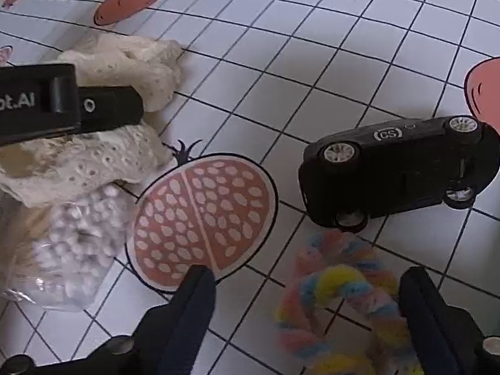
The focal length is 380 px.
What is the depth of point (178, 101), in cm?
19.0
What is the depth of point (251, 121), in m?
0.17
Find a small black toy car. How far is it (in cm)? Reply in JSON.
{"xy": [400, 165], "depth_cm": 12.1}
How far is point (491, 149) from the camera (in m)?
0.12
